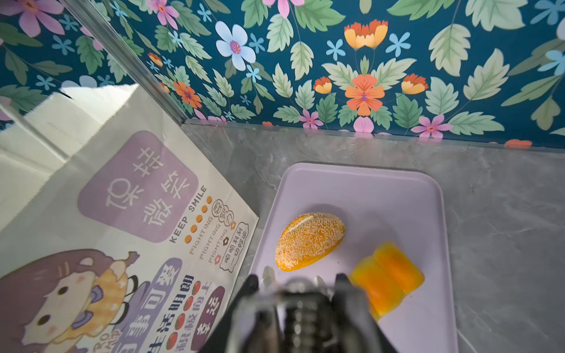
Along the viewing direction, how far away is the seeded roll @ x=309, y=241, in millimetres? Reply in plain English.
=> In this image, the depth of the seeded roll @ x=309, y=241 is roughly 272 millimetres.
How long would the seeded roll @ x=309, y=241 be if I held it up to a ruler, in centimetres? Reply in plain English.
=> At full length, the seeded roll @ x=309, y=241 measures close to 11.2 centimetres.
